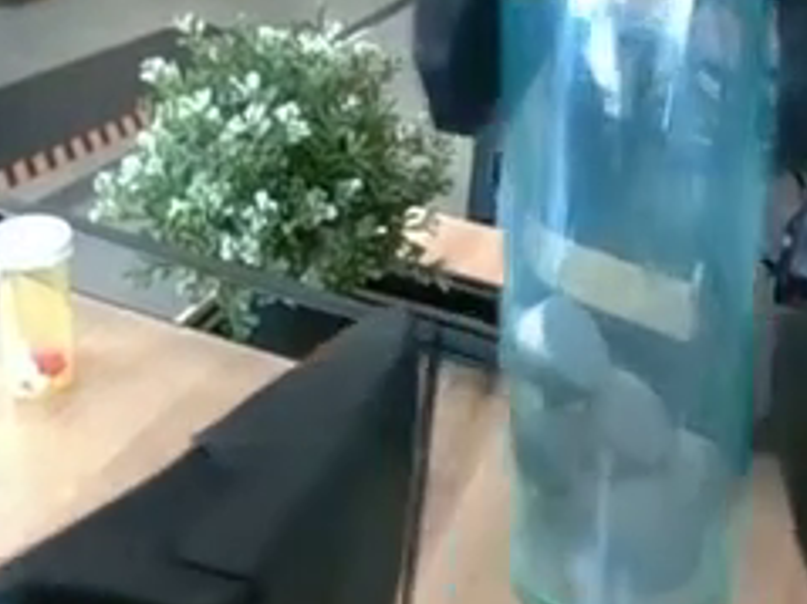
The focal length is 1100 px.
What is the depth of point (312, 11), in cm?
427.0
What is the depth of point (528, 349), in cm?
11.6
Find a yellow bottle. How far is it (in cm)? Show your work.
Pixel: (32, 237)
Endpoints: (29, 217), (34, 395)
Size in pixels = √((34 - 29)² + (395 - 217)²) = 178 px
True size ≈ 6.5 cm
Depth = focal length · true size / size in pixels = 1100 · 6.5 / 178 = 40.2 cm
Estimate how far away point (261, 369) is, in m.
0.420
